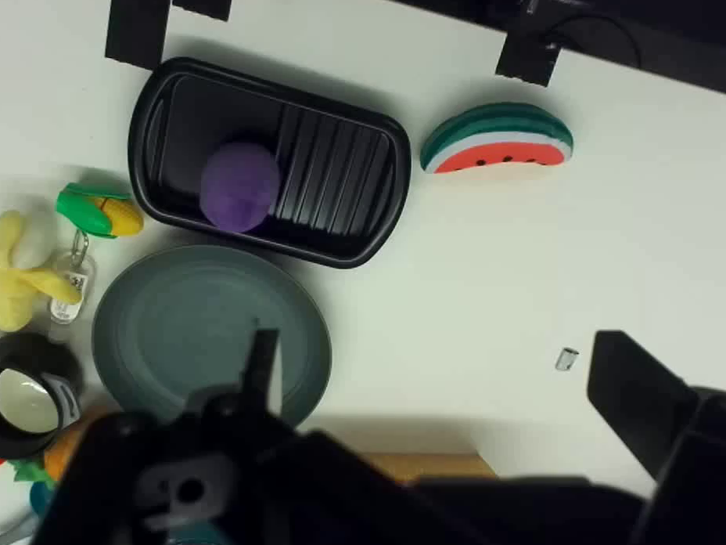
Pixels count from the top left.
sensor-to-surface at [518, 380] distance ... 0.66 meters
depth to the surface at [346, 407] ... 0.67 meters
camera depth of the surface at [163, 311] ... 0.60 meters
